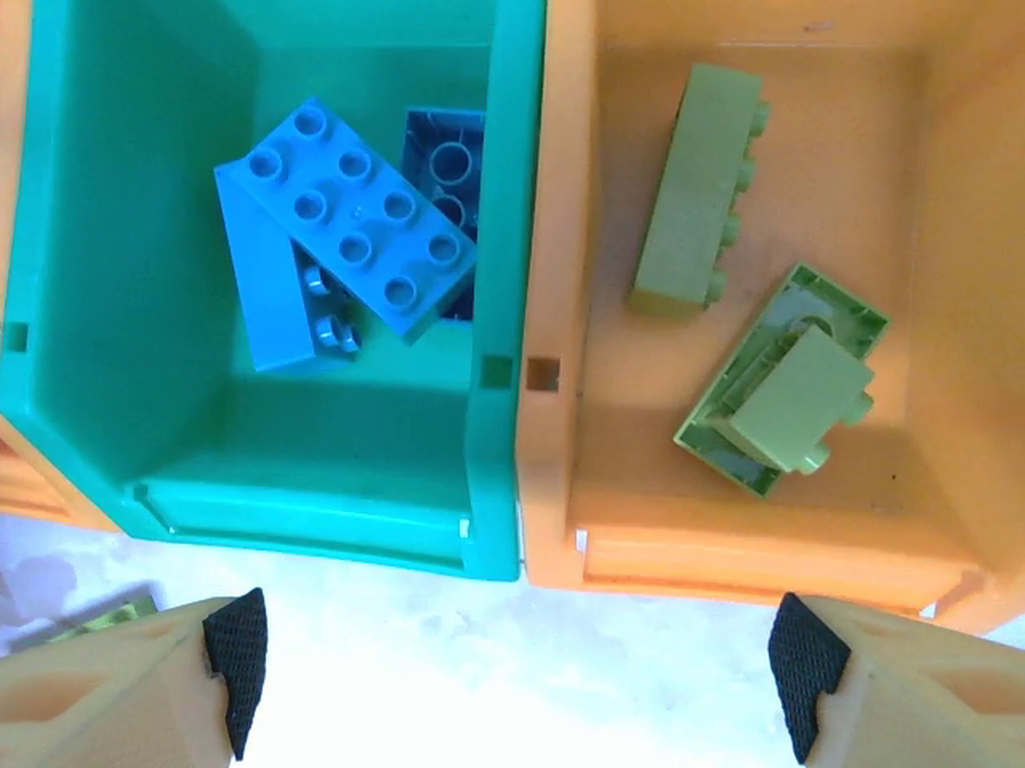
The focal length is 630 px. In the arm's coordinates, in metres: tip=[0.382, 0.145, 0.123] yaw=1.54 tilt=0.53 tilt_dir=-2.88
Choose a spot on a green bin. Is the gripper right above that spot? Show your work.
Green bin: pixel (96, 240)
Spot straight below the gripper: (556, 550)
Gap right in the picture ≈ -0.113 m
Gap up in the picture ≈ 0.078 m
Picture right, in the arm's axes = (cos(yaw), sin(yaw)) = (cos(1.54), sin(1.54)) = (0.031, 1.000)
Picture up, in the arm's axes = (-sin(yaw), cos(yaw)) = (-1.000, 0.031)
Move = gap right · picture right + gap up · picture up = -0.113 · (0.031, 1.000) + 0.078 · (-1.000, 0.031) = (-0.082, -0.111) m
Target = tip + move = (0.382, 0.145) + (-0.082, -0.111) = (0.300, 0.034) m
Length of the move = √((-0.082)² + (-0.111)²) = 0.138 m
Lined up (within 0.02 m)? 0.138 ≥ 0.02, so no
